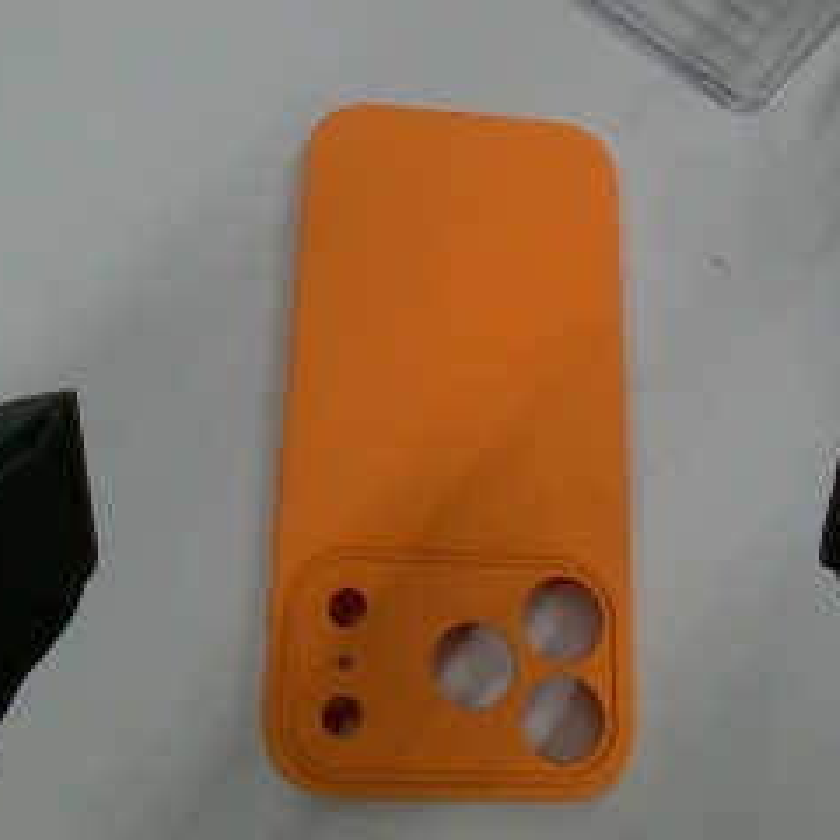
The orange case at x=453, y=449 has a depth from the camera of 164mm.
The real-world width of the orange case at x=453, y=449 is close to 74mm.
